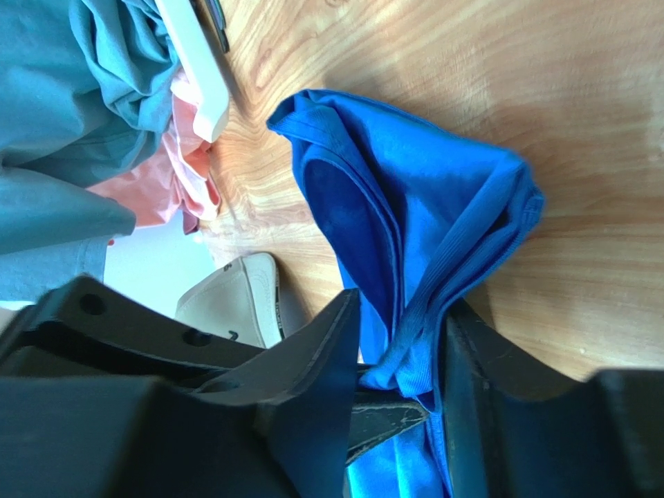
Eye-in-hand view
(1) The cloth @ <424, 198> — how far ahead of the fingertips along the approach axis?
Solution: Close to 3.0 cm.
